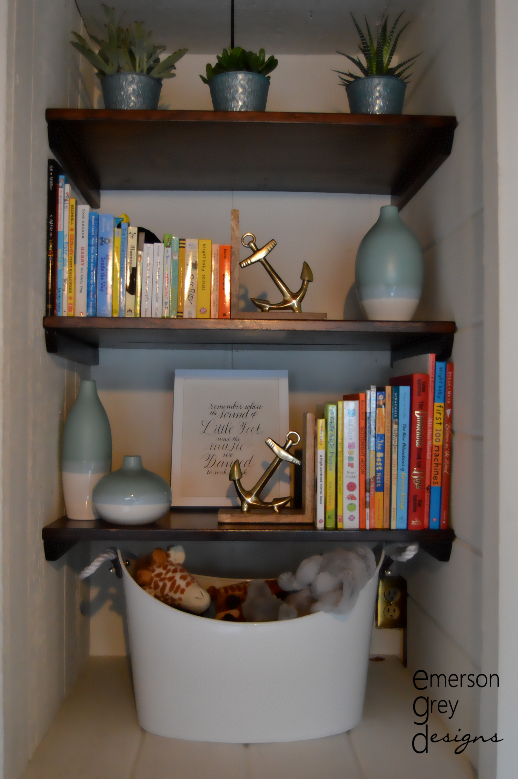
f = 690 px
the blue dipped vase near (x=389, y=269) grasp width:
11.4 cm
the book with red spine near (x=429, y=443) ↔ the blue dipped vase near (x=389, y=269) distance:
28.9 cm
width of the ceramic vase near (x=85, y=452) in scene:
7.8 cm
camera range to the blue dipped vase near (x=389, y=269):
112.0 cm
